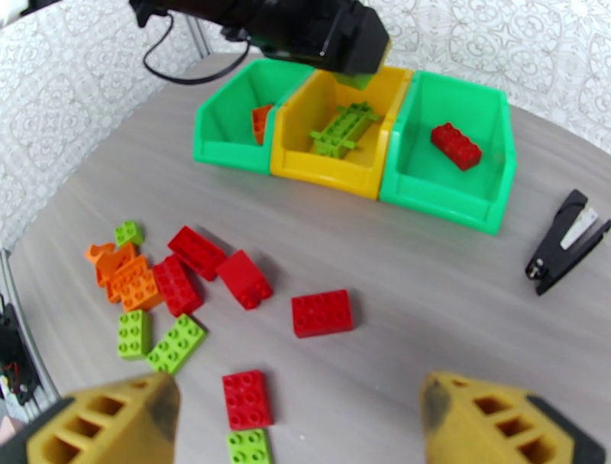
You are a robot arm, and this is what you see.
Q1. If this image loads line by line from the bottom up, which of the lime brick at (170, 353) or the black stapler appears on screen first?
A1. the lime brick

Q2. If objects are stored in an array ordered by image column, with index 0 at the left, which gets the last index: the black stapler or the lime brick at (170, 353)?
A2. the black stapler

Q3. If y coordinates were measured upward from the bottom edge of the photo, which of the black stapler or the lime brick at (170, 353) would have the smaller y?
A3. the lime brick

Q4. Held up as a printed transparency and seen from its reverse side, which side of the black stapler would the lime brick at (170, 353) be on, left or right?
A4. right

